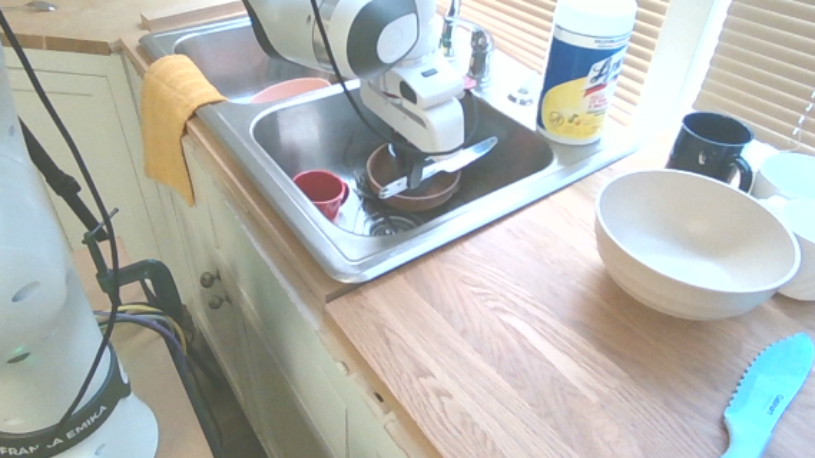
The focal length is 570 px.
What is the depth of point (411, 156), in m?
0.781
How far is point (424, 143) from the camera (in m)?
0.713
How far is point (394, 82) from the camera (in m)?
0.680
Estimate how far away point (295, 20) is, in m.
0.607
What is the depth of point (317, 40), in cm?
59.2
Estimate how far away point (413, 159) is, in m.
0.786
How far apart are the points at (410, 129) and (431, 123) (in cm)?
6.9
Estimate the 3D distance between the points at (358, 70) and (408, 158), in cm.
22.9
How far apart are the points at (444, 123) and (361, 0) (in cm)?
18.1
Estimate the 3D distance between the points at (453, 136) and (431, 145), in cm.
2.8
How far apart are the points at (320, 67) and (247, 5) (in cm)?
10.4
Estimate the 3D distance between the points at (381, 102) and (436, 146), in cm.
13.4
